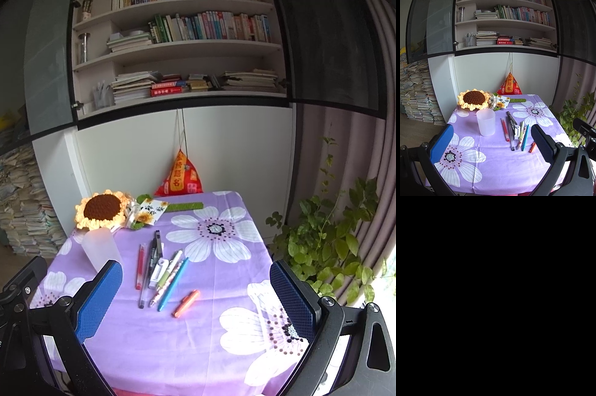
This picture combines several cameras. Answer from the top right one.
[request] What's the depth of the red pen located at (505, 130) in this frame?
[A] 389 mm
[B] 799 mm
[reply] A
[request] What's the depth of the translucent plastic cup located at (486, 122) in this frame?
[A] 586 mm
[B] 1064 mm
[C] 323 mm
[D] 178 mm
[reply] C
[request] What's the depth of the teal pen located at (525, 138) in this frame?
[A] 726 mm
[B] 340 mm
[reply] B
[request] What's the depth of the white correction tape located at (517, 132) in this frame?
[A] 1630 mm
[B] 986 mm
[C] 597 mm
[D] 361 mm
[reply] D
